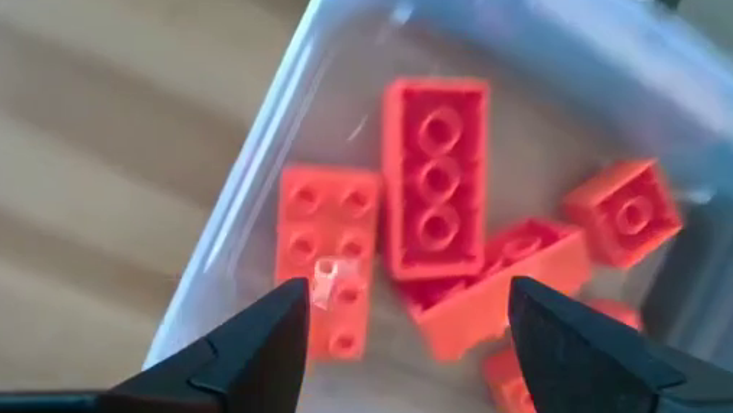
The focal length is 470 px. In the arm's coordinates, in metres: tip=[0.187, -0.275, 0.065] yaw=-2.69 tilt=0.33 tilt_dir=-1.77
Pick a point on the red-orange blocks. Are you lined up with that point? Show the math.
Red-orange blocks: at (436, 192)
Going straight down, the gripper lands at: (378, 263)
Error right in the image ~ 0.019 m
Error up in the image ~ 0.022 m
Image right, in the arm's axes = (cos(yaw), sin(yaw)) = (cos(-2.69), sin(-2.69)) = (-0.900, -0.436)
Image up, in the arm's axes = (-sin(yaw), cos(yaw)) = (0.436, -0.900)
Move = error right * image right + error up * image up = 0.019 * (-0.900, -0.436) + 0.022 * (0.436, -0.900) = (-0.008, -0.028) m
Goal = tip + move = (0.187, -0.275) + (-0.008, -0.028) = (0.179, -0.303) m
Length of the move = sqrt((-0.008)**2 + (-0.028)**2) = 0.029 m
Lined up (within 0.02 m)? 0.029 >= 0.02, so no
